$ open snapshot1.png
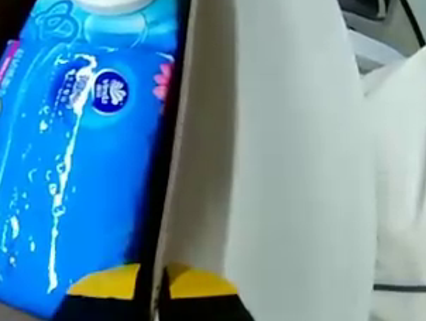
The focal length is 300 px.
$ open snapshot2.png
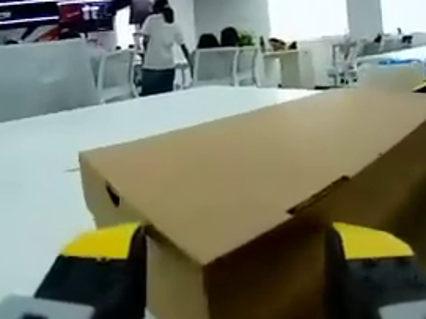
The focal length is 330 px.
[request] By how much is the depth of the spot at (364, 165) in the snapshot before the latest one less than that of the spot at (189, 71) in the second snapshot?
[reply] 3130 millimeters
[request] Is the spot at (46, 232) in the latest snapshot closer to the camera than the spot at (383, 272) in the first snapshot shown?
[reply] no
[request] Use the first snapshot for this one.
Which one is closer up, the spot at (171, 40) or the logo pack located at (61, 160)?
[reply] the logo pack located at (61, 160)
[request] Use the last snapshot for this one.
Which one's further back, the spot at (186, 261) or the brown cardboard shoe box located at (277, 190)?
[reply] the brown cardboard shoe box located at (277, 190)
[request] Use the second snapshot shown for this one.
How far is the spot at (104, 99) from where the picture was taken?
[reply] 2602 millimeters
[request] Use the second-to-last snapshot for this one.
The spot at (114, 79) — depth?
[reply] 125 millimeters
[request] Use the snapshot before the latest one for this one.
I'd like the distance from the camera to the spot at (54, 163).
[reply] 111 millimeters
